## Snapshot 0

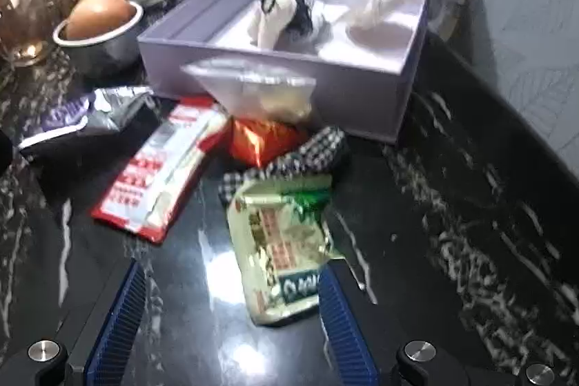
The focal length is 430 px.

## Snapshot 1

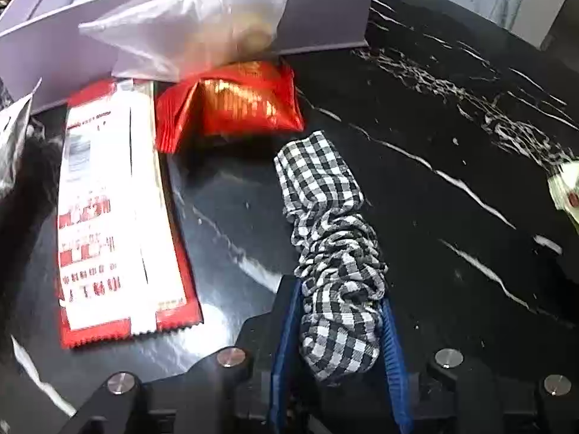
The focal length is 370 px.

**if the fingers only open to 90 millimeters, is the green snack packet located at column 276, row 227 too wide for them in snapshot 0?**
no

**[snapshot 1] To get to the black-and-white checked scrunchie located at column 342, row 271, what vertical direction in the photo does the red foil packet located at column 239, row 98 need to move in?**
down

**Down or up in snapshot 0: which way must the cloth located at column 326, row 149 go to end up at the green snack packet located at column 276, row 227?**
down

